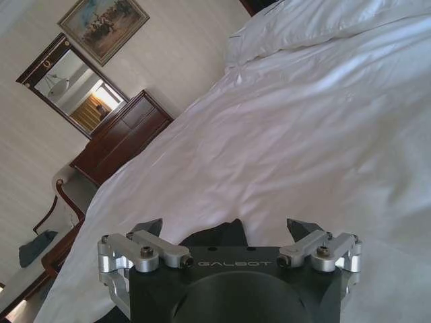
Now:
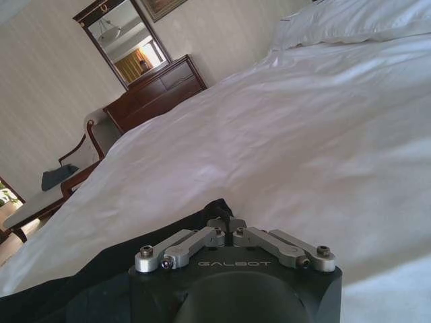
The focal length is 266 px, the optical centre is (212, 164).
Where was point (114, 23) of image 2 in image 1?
[61, 75]
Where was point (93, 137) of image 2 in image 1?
[66, 196]
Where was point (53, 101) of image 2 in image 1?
[13, 170]
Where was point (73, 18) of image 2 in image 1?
[16, 81]
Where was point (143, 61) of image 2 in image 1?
[99, 106]
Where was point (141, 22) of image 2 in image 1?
[88, 69]
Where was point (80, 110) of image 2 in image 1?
[45, 171]
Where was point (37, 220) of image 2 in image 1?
[23, 301]
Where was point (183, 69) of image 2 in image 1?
[143, 105]
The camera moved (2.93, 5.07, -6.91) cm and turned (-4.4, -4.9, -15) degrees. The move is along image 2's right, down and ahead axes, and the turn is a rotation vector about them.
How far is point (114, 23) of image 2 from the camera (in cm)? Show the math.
In image 1: (61, 75)
Lens distortion: small
Corrected for the turn = (61, 75) rotated by (4.4, 4.9, 15) degrees = (115, 23)
Parallax in x = 115 - 114 = 1 px, too small to triangulate
Estimated depth ≈ 306.0 cm
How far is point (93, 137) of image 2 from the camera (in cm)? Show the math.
In image 1: (66, 196)
Lens distortion: small
Corrected for the turn = (66, 196) rotated by (4.4, 4.9, 15) degrees = (94, 140)
Parallax in y = 140 - 137 = 3 px, too small to triangulate
Estimated depth ≈ 287.4 cm
